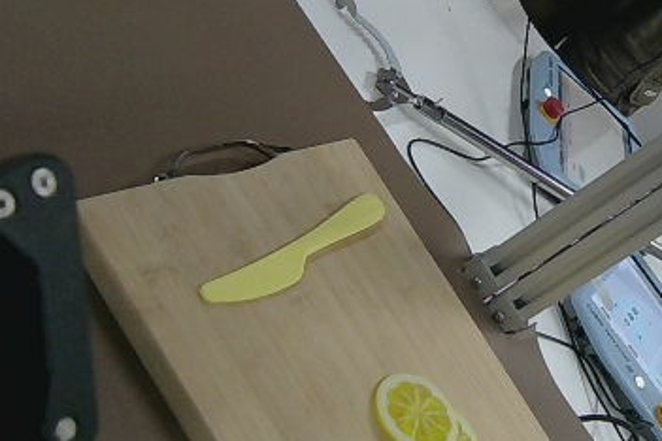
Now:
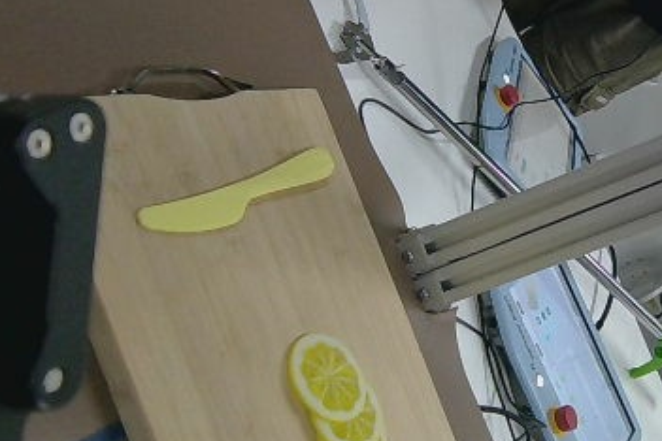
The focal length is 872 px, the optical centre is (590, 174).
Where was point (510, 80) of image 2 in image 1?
[551, 92]
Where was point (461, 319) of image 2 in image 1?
[544, 334]
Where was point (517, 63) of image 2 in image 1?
[556, 74]
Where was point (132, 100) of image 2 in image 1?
[176, 184]
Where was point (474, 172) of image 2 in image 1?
[533, 189]
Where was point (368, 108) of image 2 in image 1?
[417, 148]
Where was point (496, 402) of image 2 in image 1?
[600, 410]
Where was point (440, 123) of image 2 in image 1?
[489, 148]
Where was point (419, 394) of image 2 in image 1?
[513, 415]
